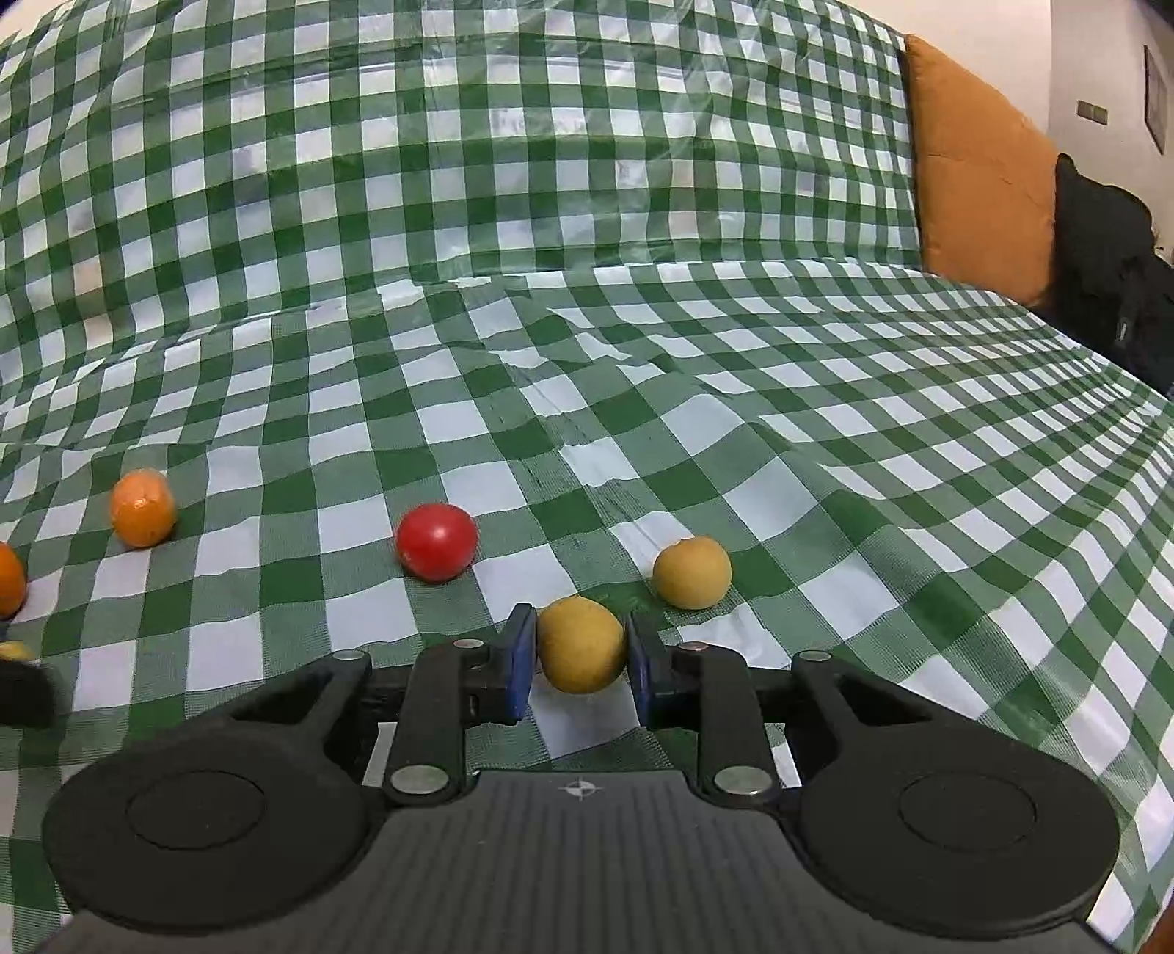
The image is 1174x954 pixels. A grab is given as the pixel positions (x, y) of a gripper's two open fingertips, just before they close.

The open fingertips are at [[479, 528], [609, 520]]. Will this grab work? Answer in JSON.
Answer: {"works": false, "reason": "finger_hits_object"}

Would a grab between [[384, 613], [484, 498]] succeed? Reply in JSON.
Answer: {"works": true}

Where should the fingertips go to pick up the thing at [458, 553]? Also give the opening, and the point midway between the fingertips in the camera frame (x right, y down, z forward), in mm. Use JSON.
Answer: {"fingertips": [[365, 546], [516, 553]], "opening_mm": 59, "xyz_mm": [-54, 23, 202]}

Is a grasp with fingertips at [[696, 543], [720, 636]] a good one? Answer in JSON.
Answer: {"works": true}

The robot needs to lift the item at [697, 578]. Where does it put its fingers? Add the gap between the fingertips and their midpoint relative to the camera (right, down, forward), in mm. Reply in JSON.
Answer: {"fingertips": [[676, 529], [685, 655]], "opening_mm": 60, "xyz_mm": [36, 34, 194]}

